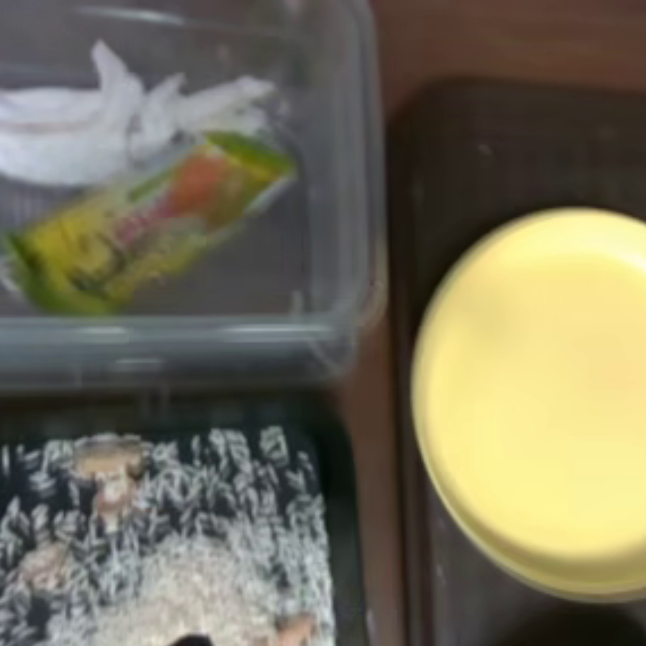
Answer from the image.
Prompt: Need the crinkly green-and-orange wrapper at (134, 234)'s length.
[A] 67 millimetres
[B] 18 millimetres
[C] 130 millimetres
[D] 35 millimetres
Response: [C]

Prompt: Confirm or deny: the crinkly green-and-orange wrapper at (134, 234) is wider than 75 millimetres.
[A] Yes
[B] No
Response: [B]

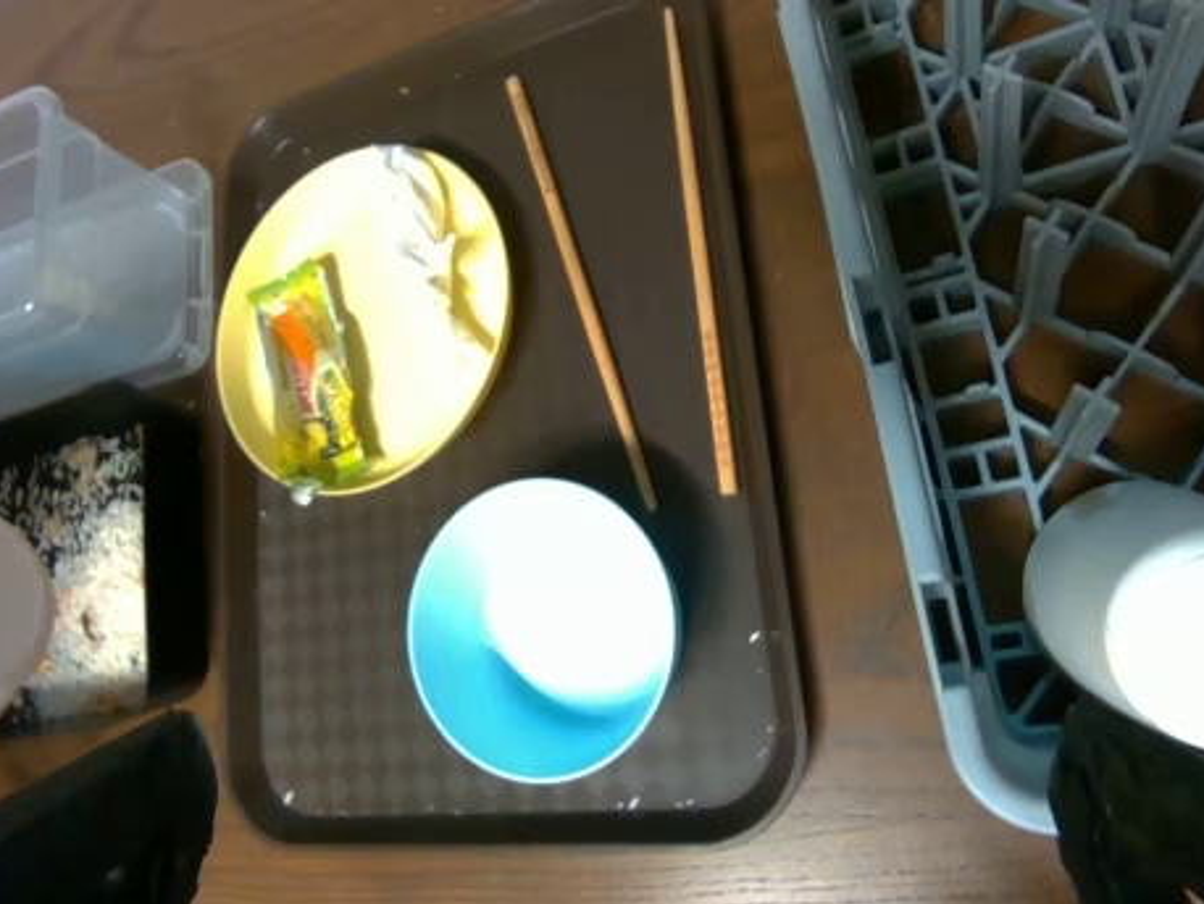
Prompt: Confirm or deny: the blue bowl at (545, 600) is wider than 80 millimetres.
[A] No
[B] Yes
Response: [B]

